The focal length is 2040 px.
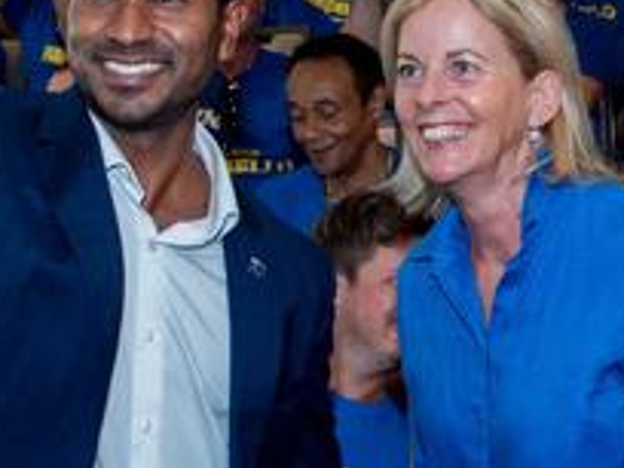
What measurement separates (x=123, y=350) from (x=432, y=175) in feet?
1.36

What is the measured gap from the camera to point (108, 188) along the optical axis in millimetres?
2073

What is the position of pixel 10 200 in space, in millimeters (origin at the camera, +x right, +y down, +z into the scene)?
(-297, -33, 2004)

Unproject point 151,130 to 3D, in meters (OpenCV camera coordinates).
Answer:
(-0.16, -0.11, 2.09)

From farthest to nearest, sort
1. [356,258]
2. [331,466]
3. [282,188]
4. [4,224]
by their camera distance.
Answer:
[282,188], [356,258], [331,466], [4,224]

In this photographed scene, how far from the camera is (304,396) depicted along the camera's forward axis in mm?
2234

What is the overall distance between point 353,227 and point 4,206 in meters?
1.19

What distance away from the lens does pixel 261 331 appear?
215 centimetres

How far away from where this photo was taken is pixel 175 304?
6.95 feet

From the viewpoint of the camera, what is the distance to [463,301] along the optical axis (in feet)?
7.52

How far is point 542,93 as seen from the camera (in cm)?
228

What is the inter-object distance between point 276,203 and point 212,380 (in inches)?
105

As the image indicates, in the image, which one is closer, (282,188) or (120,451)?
(120,451)

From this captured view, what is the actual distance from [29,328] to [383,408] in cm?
126

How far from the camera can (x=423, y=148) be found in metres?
2.27

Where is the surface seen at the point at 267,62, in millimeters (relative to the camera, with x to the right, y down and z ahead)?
(-125, -484, 5743)

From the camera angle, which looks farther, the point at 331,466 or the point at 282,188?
the point at 282,188

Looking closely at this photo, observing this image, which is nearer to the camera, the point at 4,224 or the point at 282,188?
the point at 4,224

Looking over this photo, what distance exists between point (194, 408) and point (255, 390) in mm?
67

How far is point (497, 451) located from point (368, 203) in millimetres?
962

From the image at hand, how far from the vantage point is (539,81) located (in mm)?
2288

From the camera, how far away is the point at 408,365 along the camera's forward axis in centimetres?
238

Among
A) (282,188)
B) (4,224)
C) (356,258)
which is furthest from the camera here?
(282,188)
